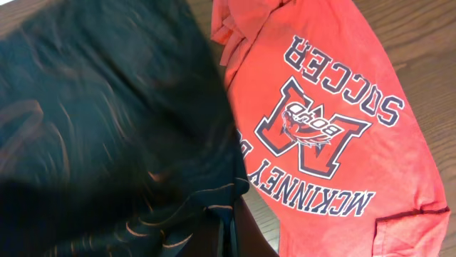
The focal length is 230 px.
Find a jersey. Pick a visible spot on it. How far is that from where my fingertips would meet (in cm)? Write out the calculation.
Where the fingertips would meet: pixel (225, 212), depth ≈ 9.5 cm
Jersey: pixel (343, 171), depth ≈ 36.1 cm
Forward = object depth − fingertip depth = 36.1 − 9.5 = 26.6 cm
Right of the fingertips ≈ 18.4 cm
Down from the fingertips ≈ 3.5 cm
Total distance = √(forward² + right² + down²) = √(26.6² + 18.4² + 3.5²) = 32.5 cm
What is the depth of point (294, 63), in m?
0.346
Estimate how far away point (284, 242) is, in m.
0.361
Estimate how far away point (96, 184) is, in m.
0.353
